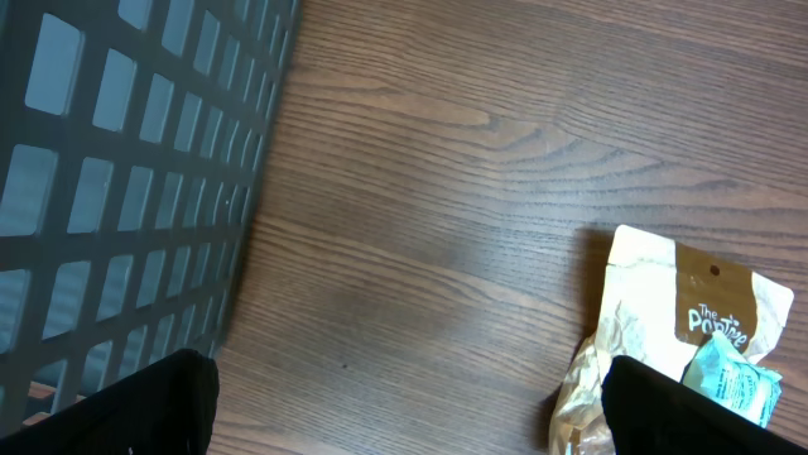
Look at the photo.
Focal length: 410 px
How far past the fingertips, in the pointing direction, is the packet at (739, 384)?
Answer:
0.103 metres or so.
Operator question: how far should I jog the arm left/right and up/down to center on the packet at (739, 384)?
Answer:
Roughly 0.196 metres to the right and 0.114 metres down.
